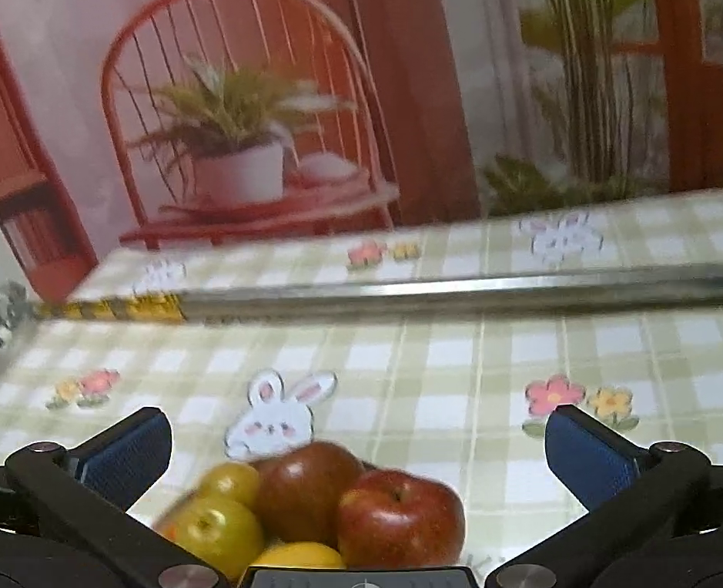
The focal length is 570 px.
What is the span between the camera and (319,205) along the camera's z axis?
0.842m

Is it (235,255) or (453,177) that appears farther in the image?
(453,177)

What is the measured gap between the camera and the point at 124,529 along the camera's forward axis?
0.211 ft

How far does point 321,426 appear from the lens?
1.360ft

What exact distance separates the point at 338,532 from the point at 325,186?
0.624 metres

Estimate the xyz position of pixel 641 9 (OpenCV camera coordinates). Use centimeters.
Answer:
(35.8, -35.9, 60.6)

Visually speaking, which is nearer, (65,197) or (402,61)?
(402,61)

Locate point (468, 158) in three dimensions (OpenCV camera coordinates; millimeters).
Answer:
(148, -187, 773)

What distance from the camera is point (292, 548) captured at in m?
0.270

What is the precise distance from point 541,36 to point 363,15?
0.229 metres

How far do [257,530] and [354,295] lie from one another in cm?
25.5

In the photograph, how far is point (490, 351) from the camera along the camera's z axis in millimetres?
438

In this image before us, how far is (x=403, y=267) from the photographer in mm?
565

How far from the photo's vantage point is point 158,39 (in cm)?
71.3

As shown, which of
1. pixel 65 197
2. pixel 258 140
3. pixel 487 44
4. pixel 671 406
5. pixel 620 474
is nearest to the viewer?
pixel 620 474

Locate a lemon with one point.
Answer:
(301, 556)

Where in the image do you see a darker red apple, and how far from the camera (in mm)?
(309, 489), 294 mm

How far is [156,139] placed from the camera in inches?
31.75
